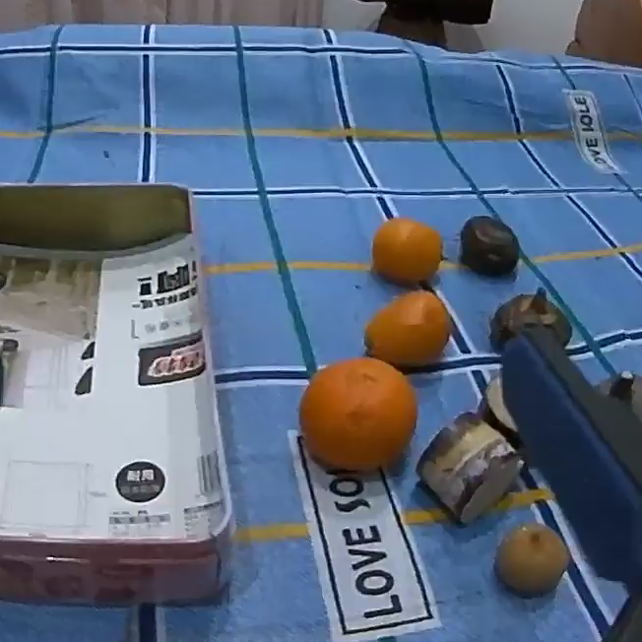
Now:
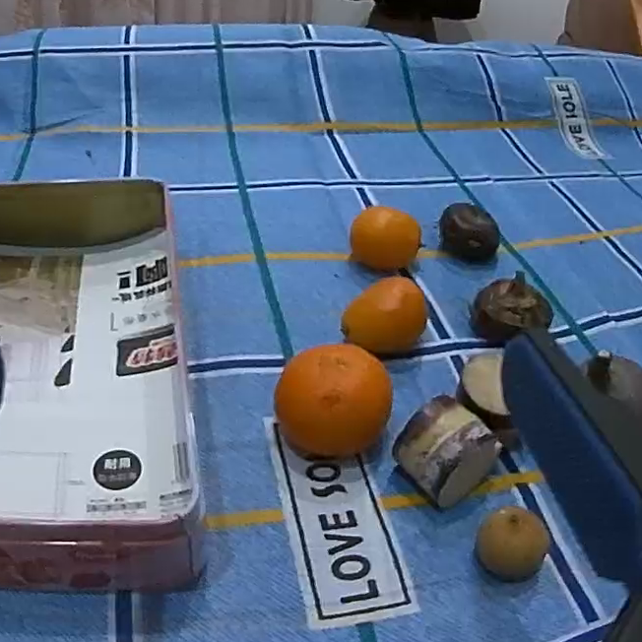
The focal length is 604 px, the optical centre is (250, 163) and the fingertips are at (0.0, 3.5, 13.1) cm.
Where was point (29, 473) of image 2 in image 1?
[50, 483]
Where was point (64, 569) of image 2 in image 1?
[89, 585]
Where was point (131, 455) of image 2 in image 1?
[154, 467]
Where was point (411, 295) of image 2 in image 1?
[434, 310]
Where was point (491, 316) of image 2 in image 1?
[513, 332]
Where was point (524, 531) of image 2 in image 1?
[545, 548]
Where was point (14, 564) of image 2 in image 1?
[38, 579]
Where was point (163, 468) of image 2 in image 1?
[187, 481]
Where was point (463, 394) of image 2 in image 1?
[487, 411]
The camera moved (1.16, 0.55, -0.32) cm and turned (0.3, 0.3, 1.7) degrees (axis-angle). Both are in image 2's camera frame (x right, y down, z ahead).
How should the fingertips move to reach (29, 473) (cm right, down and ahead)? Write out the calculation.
In image 1: (50, 483)
Lens distortion: too large to triangulate
Depth ≈ 20.1 cm
Right of the camera ≈ -8.6 cm
Down from the camera ≈ 12.0 cm
Offset = (right, down, depth) - fingertips = (-8.6, 12.0, 20.1) - (0.0, 3.5, 13.1) = (-8.6, 8.5, 7.0) cm
If I closed now, would that point be between the fingertips? no
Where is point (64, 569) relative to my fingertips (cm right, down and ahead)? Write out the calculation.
In image 1: (89, 585)
Lens distortion: too large to triangulate
Depth ≈ 15.1 cm
Right of the camera ≈ -5.8 cm
Down from the camera ≈ 12.7 cm
Offset = (right, down, depth) - fingertips = (-5.8, 12.7, 15.1) - (0.0, 3.5, 13.1) = (-5.8, 9.2, 2.0) cm
If I closed now, would that point be between the fingertips? no
